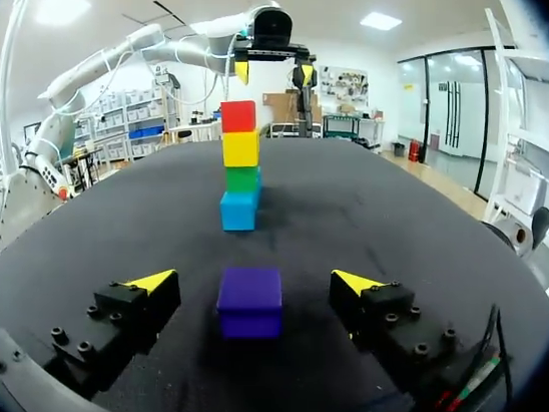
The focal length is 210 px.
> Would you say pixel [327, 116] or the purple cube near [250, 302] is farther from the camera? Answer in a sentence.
I'd go with pixel [327, 116].
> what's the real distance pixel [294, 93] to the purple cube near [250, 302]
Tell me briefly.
4.26 m or so.
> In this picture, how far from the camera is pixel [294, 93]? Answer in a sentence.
I'd say 3.70 m.
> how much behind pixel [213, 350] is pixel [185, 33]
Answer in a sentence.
My estimate is 2.61 m.
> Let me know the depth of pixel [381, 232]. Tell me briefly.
About 0.20 m from the camera.
